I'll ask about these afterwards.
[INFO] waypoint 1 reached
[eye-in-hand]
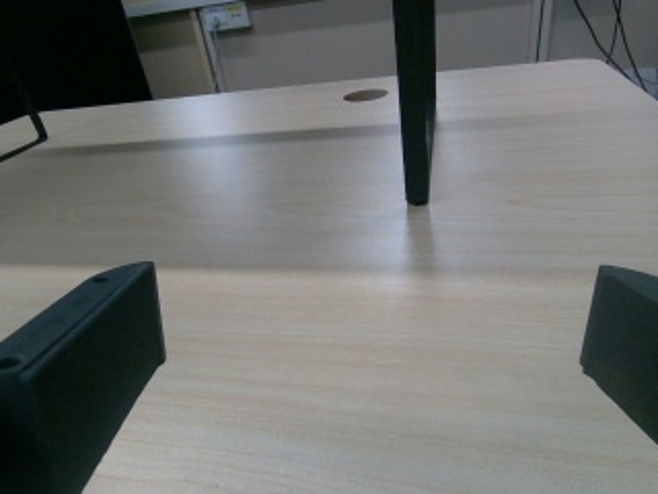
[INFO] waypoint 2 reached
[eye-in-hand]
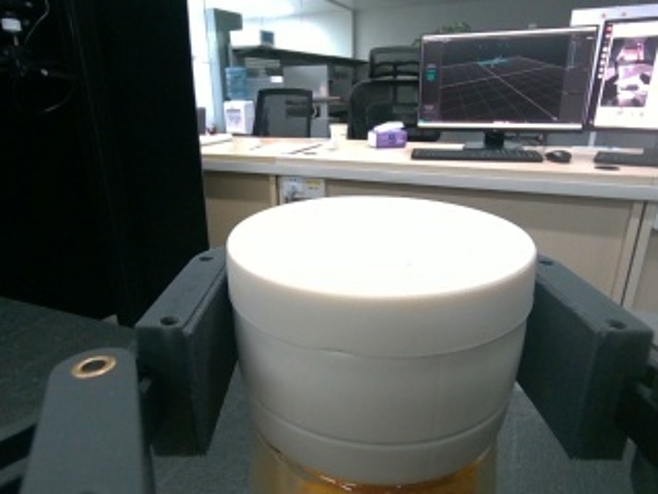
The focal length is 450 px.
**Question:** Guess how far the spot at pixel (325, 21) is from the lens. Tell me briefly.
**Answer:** Maybe 506.4 cm.

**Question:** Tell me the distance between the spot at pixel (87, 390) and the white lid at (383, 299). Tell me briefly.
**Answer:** They're about 4.2 cm apart.

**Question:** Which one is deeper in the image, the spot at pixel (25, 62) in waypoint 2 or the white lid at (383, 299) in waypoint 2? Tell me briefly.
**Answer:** The spot at pixel (25, 62) in waypoint 2, it's more distant.

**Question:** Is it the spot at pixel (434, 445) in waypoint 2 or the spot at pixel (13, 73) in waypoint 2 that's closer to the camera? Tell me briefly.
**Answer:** The spot at pixel (434, 445) in waypoint 2.

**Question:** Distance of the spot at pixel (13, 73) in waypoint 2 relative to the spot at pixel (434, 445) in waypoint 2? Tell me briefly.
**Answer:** Around 143.3 cm.

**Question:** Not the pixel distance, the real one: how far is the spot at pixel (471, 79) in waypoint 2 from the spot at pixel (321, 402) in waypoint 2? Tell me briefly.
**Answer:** Roughly 194.5 cm.

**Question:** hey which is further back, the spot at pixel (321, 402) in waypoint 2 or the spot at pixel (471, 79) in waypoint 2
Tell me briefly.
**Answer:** I'd go with the spot at pixel (471, 79) in waypoint 2.

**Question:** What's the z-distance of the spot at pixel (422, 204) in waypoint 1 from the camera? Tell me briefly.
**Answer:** The camera is 21.6 cm from the spot at pixel (422, 204) in waypoint 1.

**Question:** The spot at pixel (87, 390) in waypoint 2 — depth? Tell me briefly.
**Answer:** Roughly 6.0 cm.

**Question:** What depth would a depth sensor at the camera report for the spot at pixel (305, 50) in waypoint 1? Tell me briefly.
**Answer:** Roughly 129.9 cm.

